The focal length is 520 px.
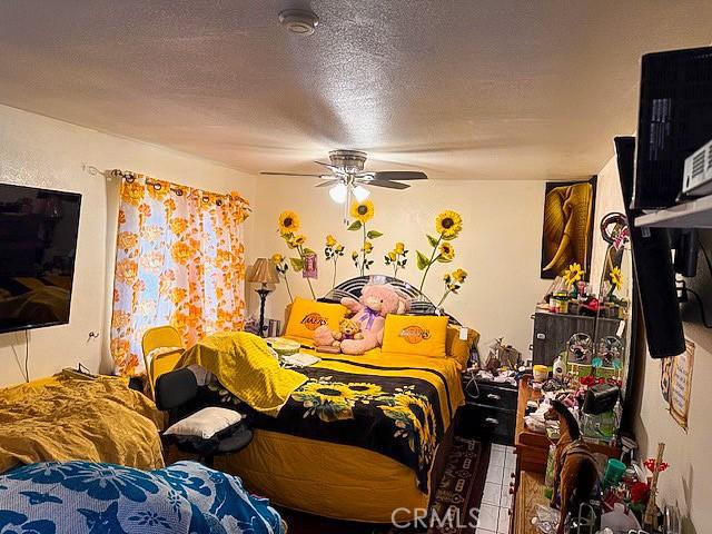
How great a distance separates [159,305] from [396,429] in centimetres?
222

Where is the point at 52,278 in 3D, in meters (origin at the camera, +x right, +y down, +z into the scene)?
(-1.83, 0.07, 3.12)

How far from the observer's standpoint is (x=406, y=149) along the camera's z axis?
11.1 ft

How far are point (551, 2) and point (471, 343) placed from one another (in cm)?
371

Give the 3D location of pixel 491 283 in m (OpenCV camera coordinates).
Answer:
(1.25, 0.15, 4.79)

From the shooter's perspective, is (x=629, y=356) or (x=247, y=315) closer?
(x=629, y=356)

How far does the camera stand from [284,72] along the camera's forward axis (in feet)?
6.50

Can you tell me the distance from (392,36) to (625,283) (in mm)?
1771

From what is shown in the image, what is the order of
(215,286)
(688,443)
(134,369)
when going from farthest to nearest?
(215,286) → (134,369) → (688,443)

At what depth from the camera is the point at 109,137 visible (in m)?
3.62

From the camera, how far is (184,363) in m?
3.29

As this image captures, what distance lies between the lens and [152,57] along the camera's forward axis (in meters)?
1.90

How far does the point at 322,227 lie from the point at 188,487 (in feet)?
14.4

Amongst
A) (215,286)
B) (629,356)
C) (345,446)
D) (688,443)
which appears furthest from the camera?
(215,286)

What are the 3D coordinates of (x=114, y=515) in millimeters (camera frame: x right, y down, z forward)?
(-380, 391, 812)

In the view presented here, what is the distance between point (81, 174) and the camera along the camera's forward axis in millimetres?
3443

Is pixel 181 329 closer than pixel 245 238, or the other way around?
pixel 181 329

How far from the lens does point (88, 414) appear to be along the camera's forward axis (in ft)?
8.09

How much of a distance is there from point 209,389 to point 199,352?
248mm

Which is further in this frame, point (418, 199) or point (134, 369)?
point (418, 199)

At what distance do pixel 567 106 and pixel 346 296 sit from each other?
3.27 m

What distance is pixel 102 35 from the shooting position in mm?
1709

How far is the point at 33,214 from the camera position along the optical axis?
294 cm
